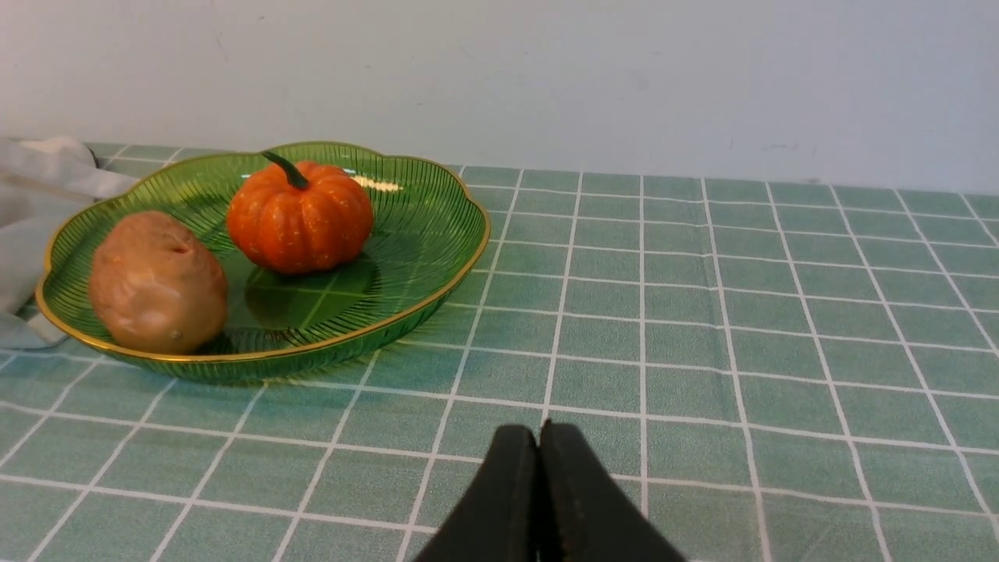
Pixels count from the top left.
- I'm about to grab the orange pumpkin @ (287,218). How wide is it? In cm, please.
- About 8.2 cm.
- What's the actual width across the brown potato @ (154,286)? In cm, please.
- About 7.5 cm.
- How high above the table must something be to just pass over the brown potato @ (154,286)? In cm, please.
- About 6.1 cm.
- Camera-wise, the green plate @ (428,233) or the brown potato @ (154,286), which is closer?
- The brown potato.
